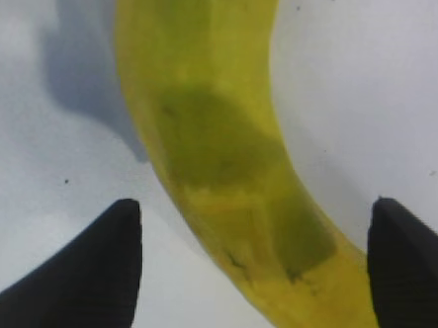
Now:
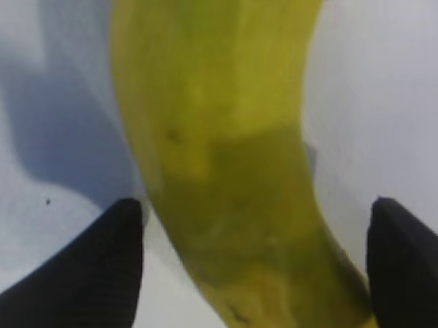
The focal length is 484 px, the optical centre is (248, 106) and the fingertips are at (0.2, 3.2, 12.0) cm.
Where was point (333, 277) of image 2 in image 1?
[309, 223]
